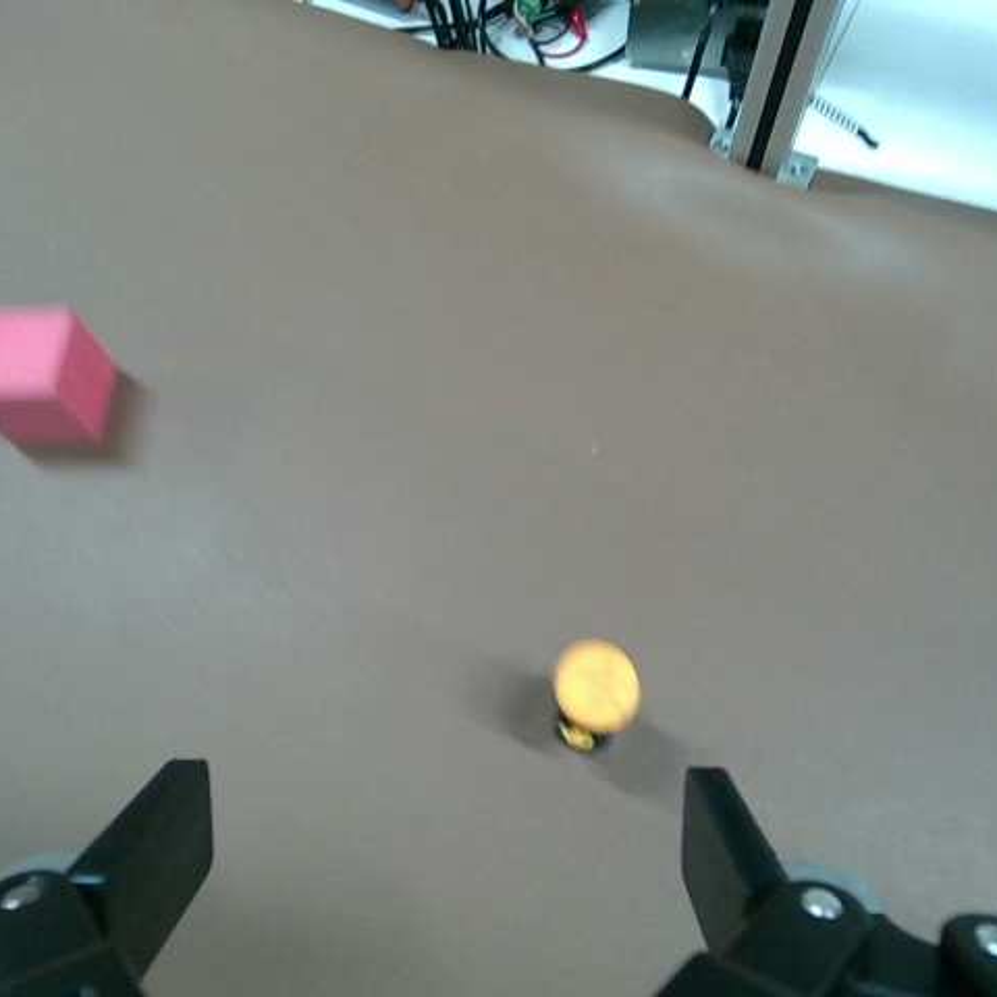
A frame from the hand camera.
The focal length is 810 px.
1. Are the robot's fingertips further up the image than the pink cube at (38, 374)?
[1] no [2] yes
1
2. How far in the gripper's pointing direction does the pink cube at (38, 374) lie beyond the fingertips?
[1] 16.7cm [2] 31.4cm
2
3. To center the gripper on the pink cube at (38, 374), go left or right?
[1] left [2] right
1
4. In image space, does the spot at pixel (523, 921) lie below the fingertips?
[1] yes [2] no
1
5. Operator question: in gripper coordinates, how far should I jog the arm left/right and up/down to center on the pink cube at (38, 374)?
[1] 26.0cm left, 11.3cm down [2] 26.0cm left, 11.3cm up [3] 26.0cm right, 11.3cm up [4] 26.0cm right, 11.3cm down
2
